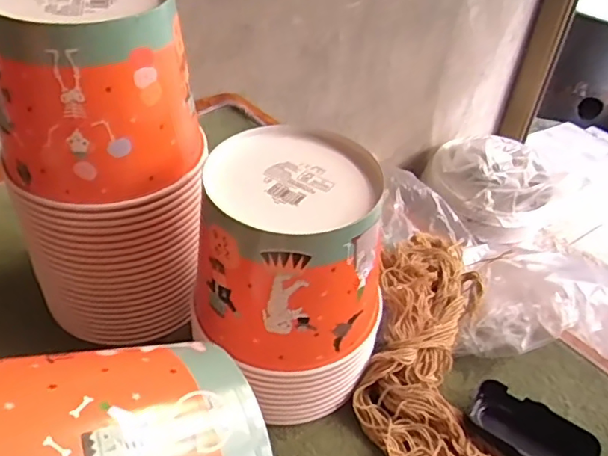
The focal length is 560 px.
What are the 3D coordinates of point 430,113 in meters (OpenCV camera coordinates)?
(0.317, -0.288, 1.400)

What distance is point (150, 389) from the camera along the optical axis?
277 millimetres

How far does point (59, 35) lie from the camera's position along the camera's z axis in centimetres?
36.4

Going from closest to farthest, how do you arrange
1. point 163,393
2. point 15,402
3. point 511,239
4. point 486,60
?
point 15,402 → point 163,393 → point 511,239 → point 486,60

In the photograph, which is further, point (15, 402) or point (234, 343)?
point (234, 343)

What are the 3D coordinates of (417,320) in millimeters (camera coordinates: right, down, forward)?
(104, 85, 513)

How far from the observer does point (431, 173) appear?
4.361ft

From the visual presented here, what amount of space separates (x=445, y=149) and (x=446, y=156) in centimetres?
5.4

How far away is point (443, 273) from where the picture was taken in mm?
554

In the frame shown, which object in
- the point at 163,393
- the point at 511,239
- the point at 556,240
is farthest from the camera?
the point at 556,240

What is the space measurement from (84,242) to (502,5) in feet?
3.927

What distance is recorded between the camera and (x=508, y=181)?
49.49 inches

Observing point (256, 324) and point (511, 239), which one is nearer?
point (256, 324)

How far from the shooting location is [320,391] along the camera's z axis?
1.574 ft

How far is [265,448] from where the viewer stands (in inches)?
11.39

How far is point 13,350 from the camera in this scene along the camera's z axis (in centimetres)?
52.5

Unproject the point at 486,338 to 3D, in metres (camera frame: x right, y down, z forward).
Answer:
(0.176, 0.106, 0.536)

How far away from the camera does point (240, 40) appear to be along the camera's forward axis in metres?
0.903

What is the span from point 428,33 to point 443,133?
33.9cm

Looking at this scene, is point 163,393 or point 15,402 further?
point 163,393

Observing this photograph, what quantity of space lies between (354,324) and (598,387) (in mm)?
271

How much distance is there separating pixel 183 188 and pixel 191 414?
0.230 metres

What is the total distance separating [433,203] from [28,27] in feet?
1.427
